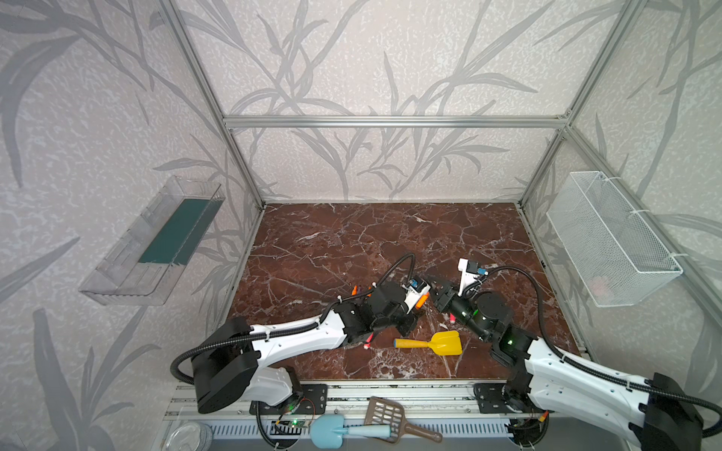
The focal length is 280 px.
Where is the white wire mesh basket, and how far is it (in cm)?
(613, 264), 78.4 cm
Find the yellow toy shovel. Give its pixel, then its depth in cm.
(443, 343), 84.0 cm
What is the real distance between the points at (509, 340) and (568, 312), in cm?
52.2
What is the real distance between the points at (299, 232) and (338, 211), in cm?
19.0
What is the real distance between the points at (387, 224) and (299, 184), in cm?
42.4
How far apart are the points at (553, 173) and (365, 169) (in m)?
0.74
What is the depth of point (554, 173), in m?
1.08
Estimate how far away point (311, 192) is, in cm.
124.1
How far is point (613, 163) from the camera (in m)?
0.82
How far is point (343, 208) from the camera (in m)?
1.22
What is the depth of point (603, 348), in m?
0.84
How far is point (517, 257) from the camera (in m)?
1.06
